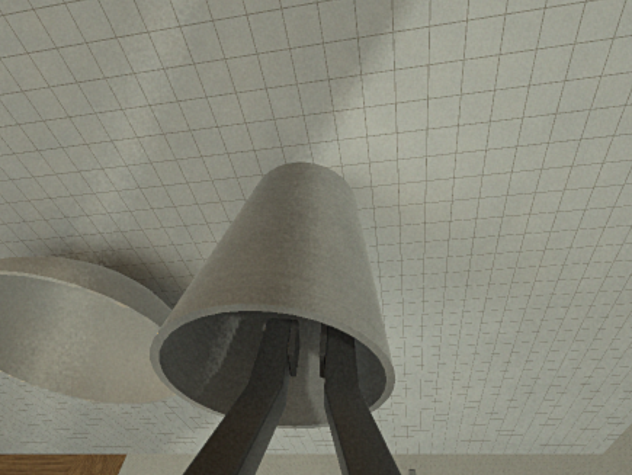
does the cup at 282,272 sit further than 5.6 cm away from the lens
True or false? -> true
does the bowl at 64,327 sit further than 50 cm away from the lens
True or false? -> false
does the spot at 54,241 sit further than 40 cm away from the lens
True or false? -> false
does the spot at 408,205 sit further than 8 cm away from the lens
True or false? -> true
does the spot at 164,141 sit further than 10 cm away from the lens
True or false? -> true
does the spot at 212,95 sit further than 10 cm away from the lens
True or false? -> true
